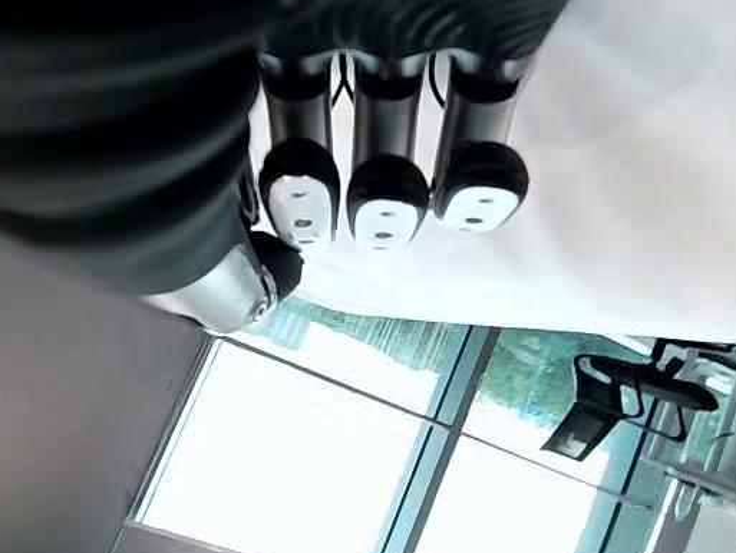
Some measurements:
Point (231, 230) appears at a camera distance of 92 mm.
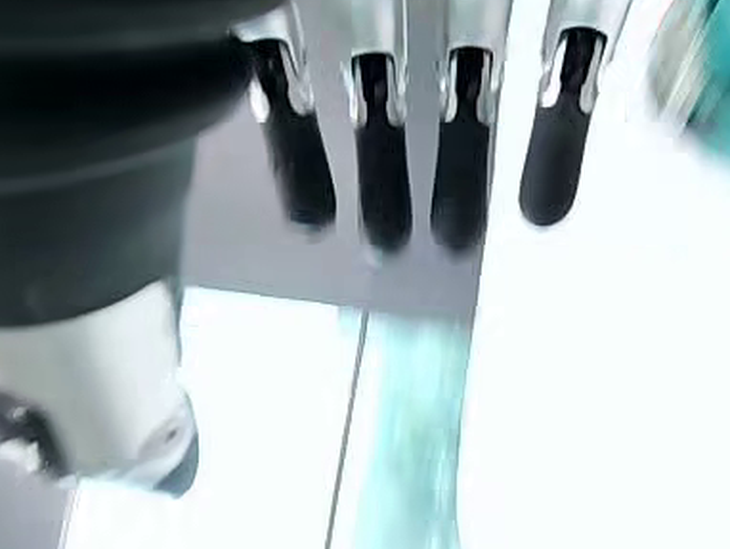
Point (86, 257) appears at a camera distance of 71 mm.
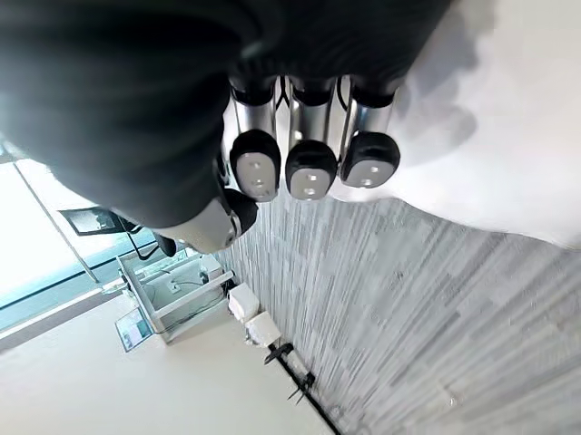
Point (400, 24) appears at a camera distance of 63 mm.
